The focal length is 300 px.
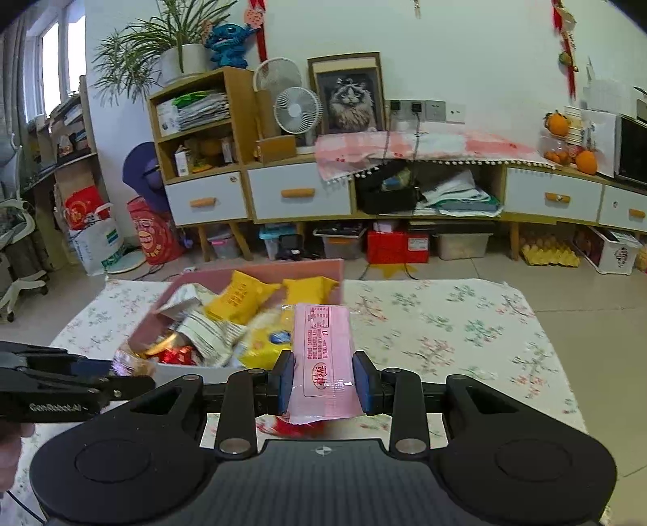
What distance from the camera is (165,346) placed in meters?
0.284

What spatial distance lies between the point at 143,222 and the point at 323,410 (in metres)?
1.471

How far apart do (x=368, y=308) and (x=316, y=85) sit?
1041 millimetres

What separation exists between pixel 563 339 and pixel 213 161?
4.676ft

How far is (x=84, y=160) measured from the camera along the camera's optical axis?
1319 millimetres

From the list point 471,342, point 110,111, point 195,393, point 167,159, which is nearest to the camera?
point 195,393

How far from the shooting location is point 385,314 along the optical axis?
1.196 feet

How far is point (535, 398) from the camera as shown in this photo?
223mm

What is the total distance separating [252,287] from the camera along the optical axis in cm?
36.7

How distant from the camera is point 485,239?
1.026 m

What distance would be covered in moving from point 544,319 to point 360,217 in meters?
0.715

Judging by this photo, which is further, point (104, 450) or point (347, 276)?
point (347, 276)

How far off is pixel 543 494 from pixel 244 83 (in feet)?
4.118

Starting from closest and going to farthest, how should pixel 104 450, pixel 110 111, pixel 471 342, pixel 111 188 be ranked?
pixel 104 450 < pixel 471 342 < pixel 110 111 < pixel 111 188

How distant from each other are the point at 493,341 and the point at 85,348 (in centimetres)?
57.8

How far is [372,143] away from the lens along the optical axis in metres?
0.923

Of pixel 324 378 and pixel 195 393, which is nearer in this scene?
pixel 195 393

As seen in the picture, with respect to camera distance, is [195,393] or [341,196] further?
[341,196]

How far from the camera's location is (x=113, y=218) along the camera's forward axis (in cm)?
138.3

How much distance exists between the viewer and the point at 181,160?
1.045m

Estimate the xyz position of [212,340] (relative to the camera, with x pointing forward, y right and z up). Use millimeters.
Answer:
(289, -114, -56)

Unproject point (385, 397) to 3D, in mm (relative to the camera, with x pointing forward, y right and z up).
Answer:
(93, 20, -37)

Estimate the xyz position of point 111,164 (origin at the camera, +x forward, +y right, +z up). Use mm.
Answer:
(1362, -1290, 730)
